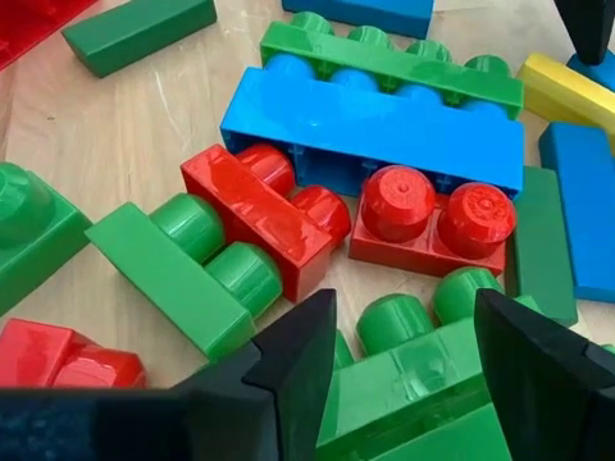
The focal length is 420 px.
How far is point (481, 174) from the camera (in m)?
0.171
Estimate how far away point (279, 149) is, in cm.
17.5
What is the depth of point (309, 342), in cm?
7.6
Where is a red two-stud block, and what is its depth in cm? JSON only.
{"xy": [424, 232], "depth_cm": 16.8}
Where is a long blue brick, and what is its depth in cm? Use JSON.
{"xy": [575, 154], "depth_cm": 20.2}
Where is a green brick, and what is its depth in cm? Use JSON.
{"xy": [475, 81], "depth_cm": 19.7}
